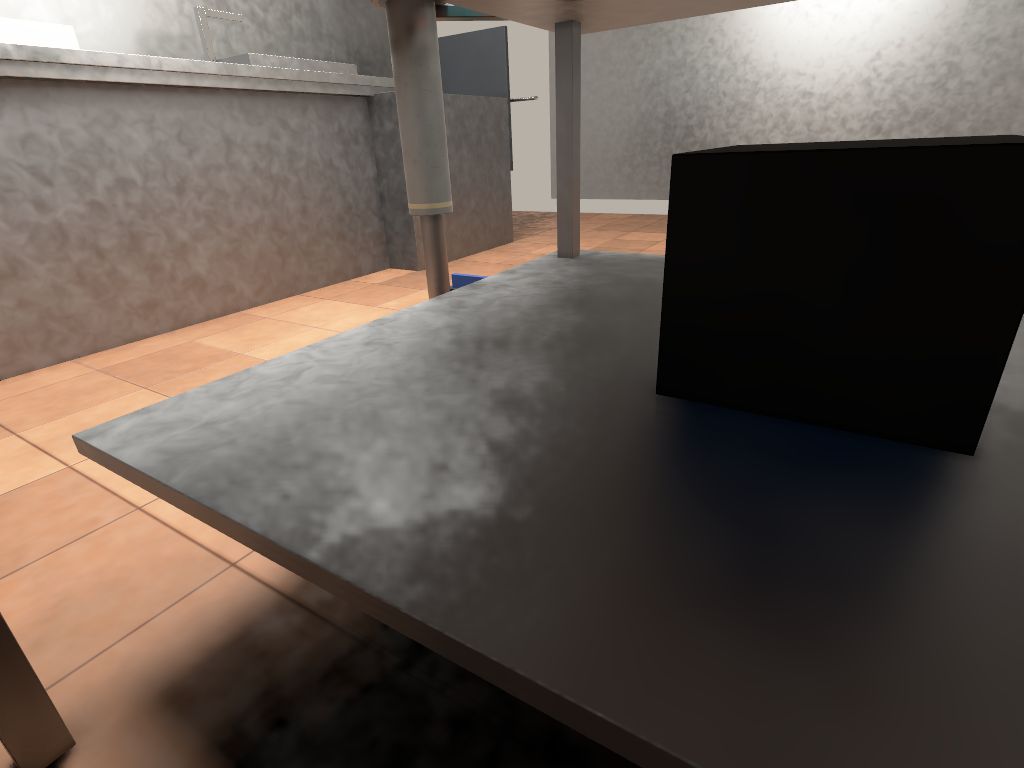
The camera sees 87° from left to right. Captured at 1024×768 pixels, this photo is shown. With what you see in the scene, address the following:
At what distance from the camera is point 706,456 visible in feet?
1.701

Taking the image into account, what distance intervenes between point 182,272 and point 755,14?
190.13 inches

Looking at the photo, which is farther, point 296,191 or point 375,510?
point 296,191

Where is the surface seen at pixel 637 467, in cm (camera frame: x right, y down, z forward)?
(11.7, 7.8, 50.7)

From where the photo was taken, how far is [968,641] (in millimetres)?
321

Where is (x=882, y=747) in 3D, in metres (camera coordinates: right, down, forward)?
(0.184, 0.181, 0.269)

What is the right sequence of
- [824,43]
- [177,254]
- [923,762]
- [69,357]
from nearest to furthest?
[923,762] → [69,357] → [177,254] → [824,43]

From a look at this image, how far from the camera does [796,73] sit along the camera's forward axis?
446.1cm

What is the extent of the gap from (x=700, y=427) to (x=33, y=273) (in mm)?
2030

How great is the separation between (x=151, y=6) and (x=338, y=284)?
1362mm

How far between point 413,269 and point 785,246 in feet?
8.152

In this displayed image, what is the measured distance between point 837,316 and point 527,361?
38.2 cm

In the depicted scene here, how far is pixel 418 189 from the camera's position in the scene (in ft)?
4.526

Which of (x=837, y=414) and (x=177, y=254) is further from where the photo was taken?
(x=177, y=254)

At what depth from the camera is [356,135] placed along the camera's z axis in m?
2.579

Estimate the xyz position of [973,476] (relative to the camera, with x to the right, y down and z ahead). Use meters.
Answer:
(0.400, 0.080, 0.470)

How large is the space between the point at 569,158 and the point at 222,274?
1546 mm

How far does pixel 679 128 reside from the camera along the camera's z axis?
16.665 ft

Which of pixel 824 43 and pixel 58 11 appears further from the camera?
pixel 824 43

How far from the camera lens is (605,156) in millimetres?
5542

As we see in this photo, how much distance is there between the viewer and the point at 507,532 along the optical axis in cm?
43.1

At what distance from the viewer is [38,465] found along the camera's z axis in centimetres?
116.7

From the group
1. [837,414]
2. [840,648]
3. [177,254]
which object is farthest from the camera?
[177,254]
